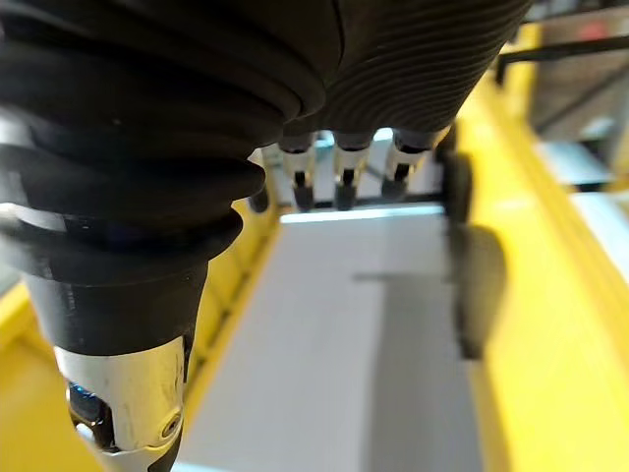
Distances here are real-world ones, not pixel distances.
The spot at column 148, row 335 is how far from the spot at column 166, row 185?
Close to 0.038 meters.
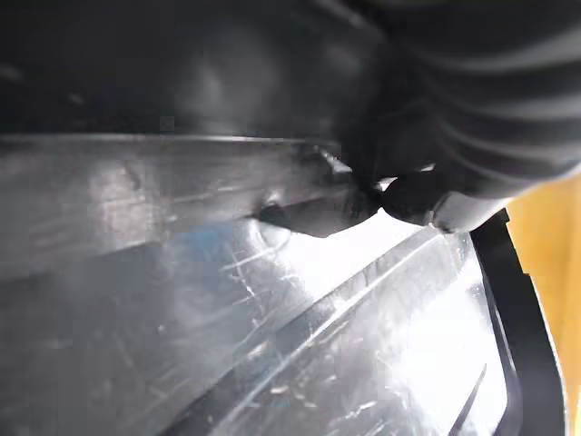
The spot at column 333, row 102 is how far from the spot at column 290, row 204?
Close to 0.041 meters.
